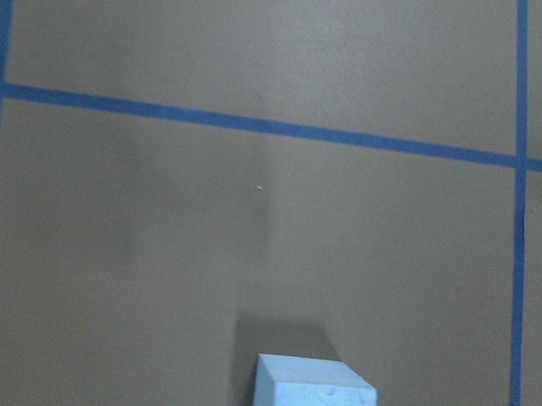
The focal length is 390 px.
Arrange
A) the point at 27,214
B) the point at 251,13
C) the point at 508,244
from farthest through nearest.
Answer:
the point at 508,244, the point at 251,13, the point at 27,214

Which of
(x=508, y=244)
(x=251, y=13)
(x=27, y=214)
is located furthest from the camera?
(x=508, y=244)

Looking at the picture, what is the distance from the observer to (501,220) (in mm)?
314

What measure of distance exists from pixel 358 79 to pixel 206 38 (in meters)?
0.118

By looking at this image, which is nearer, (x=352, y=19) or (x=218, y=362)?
(x=218, y=362)

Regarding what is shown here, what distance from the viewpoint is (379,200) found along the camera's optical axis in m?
0.298

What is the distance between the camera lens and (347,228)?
29.2cm

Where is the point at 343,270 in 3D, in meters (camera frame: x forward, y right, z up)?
(0.289, 0.053, -0.048)

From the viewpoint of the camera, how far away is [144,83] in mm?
275

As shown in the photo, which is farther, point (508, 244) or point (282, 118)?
point (508, 244)

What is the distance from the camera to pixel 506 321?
308mm

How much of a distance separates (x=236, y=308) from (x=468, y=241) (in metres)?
0.187

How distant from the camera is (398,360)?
29.1 centimetres

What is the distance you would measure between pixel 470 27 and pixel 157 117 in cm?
26.0

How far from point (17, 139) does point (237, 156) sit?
14.6 centimetres

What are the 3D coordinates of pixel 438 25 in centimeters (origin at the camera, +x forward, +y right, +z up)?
(31.6, 13.5, 14.4)

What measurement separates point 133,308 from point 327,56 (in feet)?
0.754

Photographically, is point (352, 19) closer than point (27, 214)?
No

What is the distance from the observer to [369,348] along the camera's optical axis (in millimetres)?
288

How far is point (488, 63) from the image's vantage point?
0.321 meters

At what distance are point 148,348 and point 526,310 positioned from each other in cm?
29.0

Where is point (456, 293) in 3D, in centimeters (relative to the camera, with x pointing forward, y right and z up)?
(30.2, 14.2, -6.9)

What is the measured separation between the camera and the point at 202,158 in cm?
27.8
